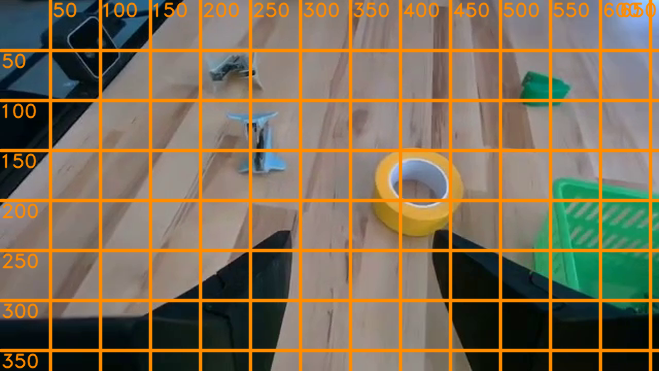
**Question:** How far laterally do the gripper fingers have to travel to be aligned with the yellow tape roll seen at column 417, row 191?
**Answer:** 5.2cm right

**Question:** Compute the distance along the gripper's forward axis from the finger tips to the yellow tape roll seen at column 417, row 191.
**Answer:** 14.6cm

